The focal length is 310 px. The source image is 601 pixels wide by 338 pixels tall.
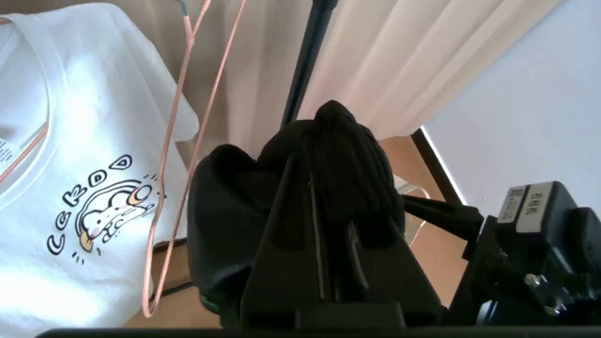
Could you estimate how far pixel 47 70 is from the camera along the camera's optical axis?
30.3 centimetres

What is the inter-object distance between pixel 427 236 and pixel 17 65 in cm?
150.4

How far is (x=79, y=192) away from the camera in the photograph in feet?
1.43

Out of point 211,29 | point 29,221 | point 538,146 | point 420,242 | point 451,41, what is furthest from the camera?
point 420,242

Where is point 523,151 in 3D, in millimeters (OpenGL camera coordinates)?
(818, 64, -1133)

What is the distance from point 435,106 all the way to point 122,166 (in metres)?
1.28

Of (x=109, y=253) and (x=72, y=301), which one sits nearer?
(x=72, y=301)

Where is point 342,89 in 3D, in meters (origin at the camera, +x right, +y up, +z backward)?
(0.129, 0.245, -0.949)

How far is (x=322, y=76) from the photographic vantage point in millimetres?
858

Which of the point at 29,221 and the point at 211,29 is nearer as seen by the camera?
the point at 29,221

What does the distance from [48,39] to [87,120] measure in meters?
0.11

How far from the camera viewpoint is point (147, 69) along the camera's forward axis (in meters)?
0.46

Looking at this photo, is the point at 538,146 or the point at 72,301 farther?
the point at 538,146

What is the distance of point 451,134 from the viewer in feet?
4.64

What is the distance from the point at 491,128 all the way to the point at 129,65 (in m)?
1.28

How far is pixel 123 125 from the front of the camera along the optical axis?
1.445ft

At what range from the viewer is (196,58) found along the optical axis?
62.4 cm

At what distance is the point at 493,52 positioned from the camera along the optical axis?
1083 millimetres

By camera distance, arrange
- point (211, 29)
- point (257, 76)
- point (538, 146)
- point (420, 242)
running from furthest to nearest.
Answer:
point (420, 242) > point (538, 146) > point (257, 76) > point (211, 29)

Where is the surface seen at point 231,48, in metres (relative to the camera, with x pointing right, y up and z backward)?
(-0.142, 0.248, -0.633)

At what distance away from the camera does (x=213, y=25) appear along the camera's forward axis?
56.6 centimetres

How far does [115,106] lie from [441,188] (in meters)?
1.49

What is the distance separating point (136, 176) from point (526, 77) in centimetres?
122.2
